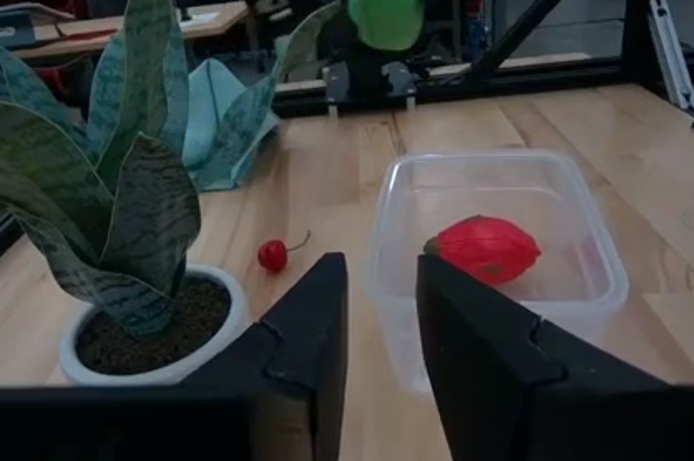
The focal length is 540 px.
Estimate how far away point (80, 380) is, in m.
0.240
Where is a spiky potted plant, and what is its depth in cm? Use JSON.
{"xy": [93, 184], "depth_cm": 20.2}
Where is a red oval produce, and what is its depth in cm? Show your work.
Pixel: (482, 244)
Endpoints: (450, 227), (527, 269)
Size in the image = √((527 - 450)² + (269 - 227)²) = 88 px
Physical size ≈ 5.7 cm
Distance = focal length · physical size / size in the image = 540 · 5.7 / 88 = 35.0 cm
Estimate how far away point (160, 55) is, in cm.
21.0
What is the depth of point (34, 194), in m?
0.192
